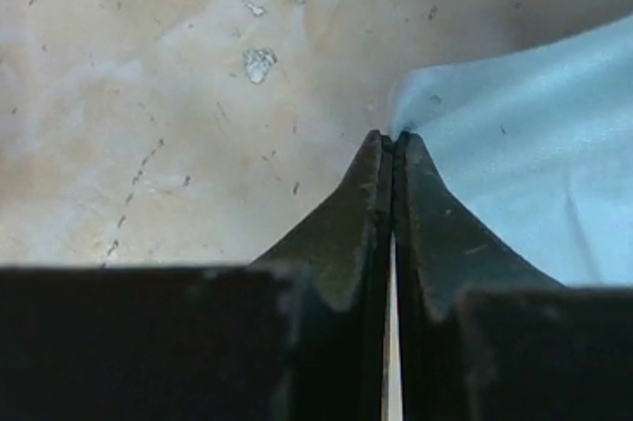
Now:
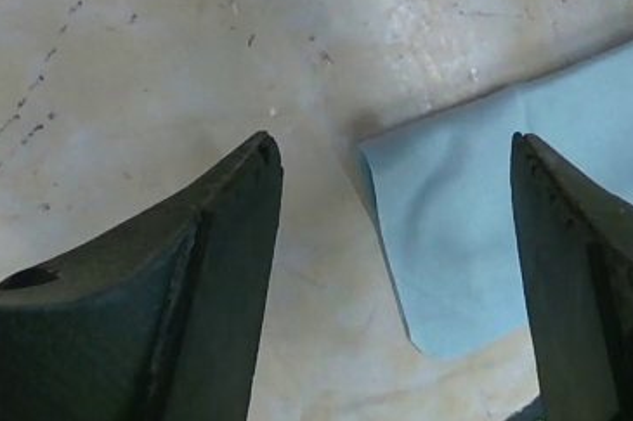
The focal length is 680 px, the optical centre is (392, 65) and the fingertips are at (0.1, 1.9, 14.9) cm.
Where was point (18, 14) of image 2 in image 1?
[92, 189]
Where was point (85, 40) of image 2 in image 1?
[149, 206]
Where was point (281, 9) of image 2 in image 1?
[321, 154]
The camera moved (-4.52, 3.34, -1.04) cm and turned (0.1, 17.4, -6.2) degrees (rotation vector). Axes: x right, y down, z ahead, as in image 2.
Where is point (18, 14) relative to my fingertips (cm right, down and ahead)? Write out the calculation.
Match in image 1: (92, 189)
Lens distortion: small
Without the rotation = (92, 189) rotated by (-0.1, -17.4, 6.2) degrees = (-219, 164)
Disparity in x = -219 − 18 = -237 px
Pixels from centre = -219 − 392 = -611 px
Depth = (focal length × move right − pixels from centre × move ahead) ÷ disparity = (680 × (-4.52) − (-611) × (-1.04)) ÷ (-237) = (-3073.6 − 635.44) ÷ (-237) = -3709.04 ÷ (-237) = 15.6 cm
Right of the camera = (x − centre x) × depth ÷ focal length = (18 − 392) × 15.6 ÷ 680 = -8.6 cm
Down from the camera = (y − centre y) × depth ÷ focal length = (14 − 65) × 15.6 ÷ 680 = -1.2 cm
From the fingertips = (right, down, depth) − fingertips = (-8.6, -1.2, 15.6) − (0.1, 1.9, 14.9) = (-8.7, -3.1, 0.7) cm
Would closing now pinch that exact spot? no
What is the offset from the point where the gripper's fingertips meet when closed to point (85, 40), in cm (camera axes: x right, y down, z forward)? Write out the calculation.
Match in image 1: (149, 206)
Lens distortion: small
Without the rotation = (149, 206) rotated by (-0.1, -17.4, 6.2) degrees = (-139, 189)
Disparity in x = -139 − 85 = -224 px
Pixels from centre = -139 − 392 = -531 px
Depth = (focal length × move right − pixels from centre × move ahead) ÷ disparity = (680 × (-4.52) − (-531) × (-1.04)) ÷ (-224) = (-3073.6 − 552.24) ÷ (-224) = -3625.84 ÷ (-224) = 16.2 cm
Right of the camera = (x − centre x) × depth ÷ focal length = (85 − 392) × 16.2 ÷ 680 = -7.3 cm
Down from the camera = (y − centre y) × depth ÷ focal length = (40 − 65) × 16.2 ÷ 680 = -0.6 cm
From the fingertips = (right, down, depth) − fingertips = (-7.3, -0.6, 16.2) − (0.1, 1.9, 14.9) = (-7.4, -2.5, 1.3) cm
Would closing now pinch that exact spot? no
